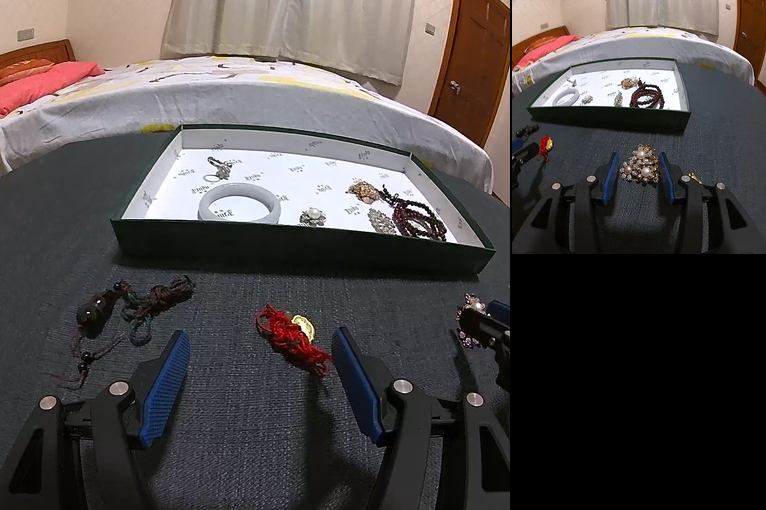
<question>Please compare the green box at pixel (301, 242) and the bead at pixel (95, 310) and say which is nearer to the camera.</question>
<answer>the bead</answer>
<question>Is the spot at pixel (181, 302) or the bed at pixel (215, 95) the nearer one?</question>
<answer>the spot at pixel (181, 302)</answer>
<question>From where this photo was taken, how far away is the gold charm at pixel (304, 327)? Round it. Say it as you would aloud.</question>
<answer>fifteen centimetres</answer>
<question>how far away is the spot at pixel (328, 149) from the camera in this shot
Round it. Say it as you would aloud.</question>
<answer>thirty-three centimetres</answer>
